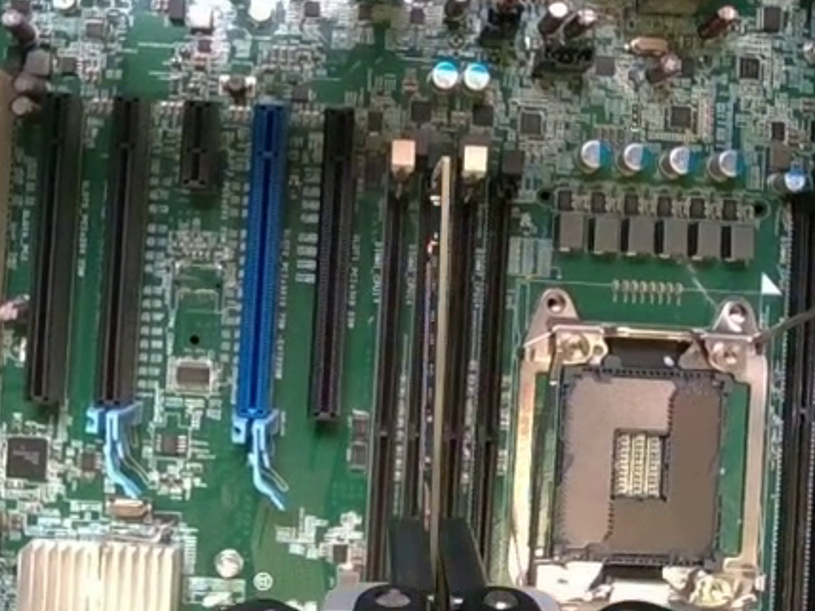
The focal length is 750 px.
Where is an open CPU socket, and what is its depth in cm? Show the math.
Pixel: (638, 453)
Endpoints: (515, 458), (762, 468)
Size in pixels = sqrt((762 - 515)^2 + (468 - 458)^2) = 247 px
Physical size ≈ 7.6 cm
Distance from the camera = focal length * physical size / size in pixels = 750 * 7.6 / 247 = 23.1 cm
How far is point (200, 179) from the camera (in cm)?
21.6
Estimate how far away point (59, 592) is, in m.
0.213
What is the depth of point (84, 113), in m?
0.223
